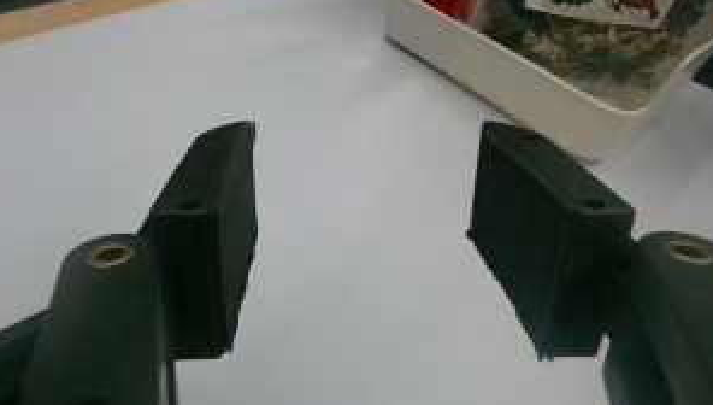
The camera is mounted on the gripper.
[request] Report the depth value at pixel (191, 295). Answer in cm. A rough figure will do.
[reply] Roughly 8 cm.
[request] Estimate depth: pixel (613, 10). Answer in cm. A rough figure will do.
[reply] Roughly 37 cm.
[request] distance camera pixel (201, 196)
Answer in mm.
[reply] Roughly 81 mm.
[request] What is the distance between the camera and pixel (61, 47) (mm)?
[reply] Roughly 362 mm.
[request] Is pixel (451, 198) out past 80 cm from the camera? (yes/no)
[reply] No.
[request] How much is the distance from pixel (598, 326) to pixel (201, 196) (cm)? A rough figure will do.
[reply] Roughly 7 cm.
